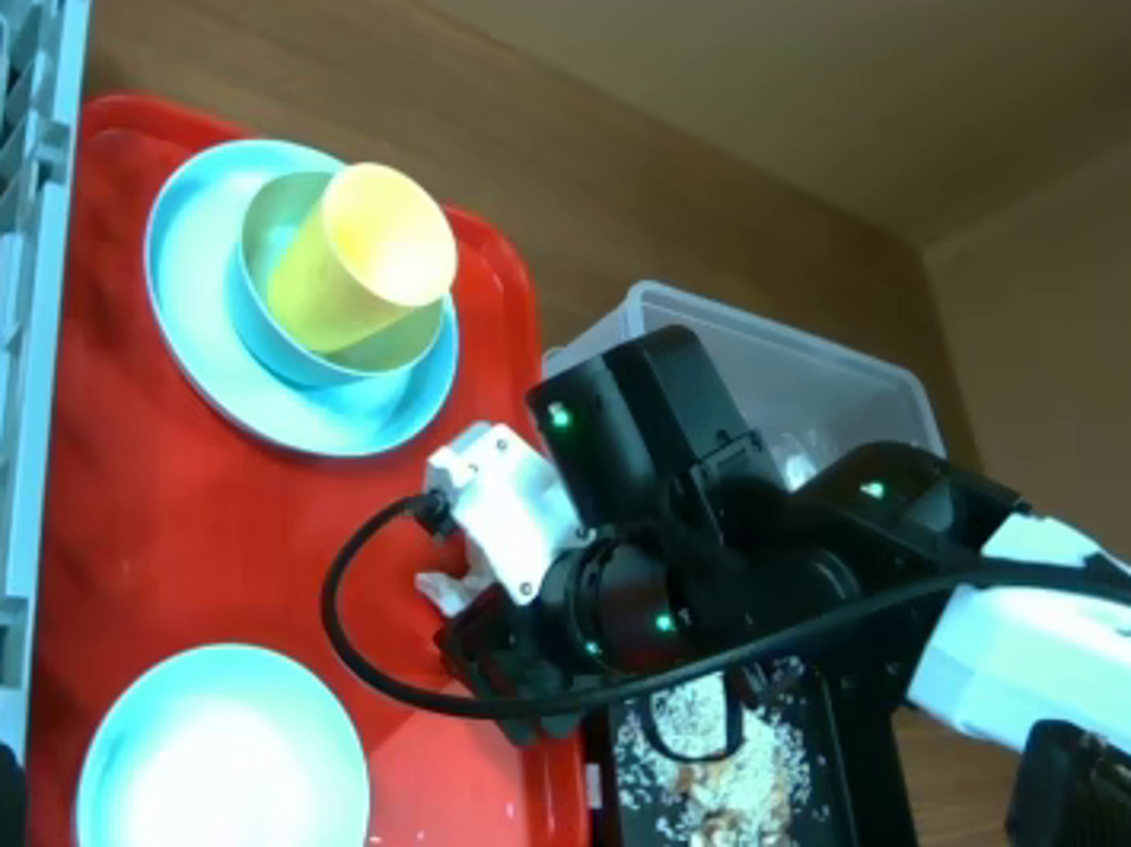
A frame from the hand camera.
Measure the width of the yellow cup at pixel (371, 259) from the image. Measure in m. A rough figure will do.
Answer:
I'd put it at 0.07 metres.
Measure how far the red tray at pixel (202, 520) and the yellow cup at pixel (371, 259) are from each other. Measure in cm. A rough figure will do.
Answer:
About 14 centimetres, straight-line.
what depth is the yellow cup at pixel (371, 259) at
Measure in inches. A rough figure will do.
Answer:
The camera is 19 inches from the yellow cup at pixel (371, 259).
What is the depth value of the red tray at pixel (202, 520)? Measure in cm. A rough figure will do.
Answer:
Depth: 48 centimetres.
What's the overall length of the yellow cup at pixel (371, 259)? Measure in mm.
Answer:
Estimated 95 millimetres.
